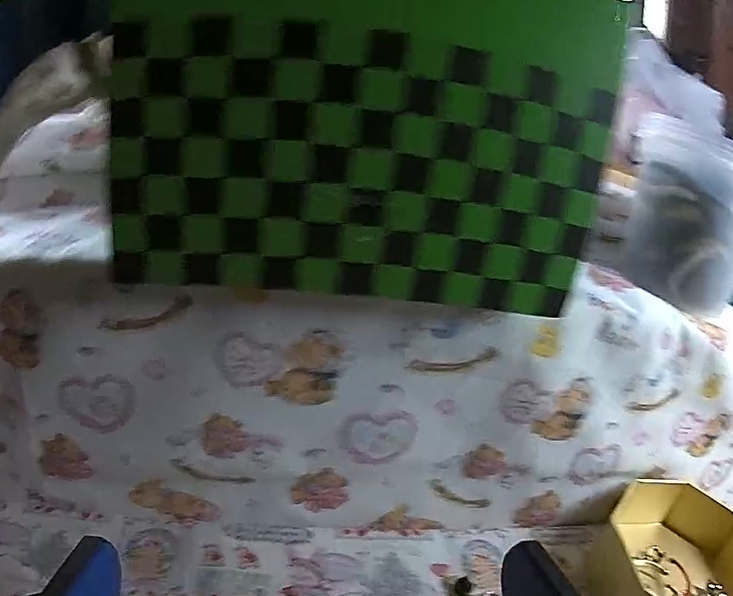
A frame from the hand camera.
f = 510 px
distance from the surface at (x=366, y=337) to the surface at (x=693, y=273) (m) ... 0.195
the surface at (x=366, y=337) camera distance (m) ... 0.209
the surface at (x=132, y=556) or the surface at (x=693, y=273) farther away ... surface at (x=693, y=273)
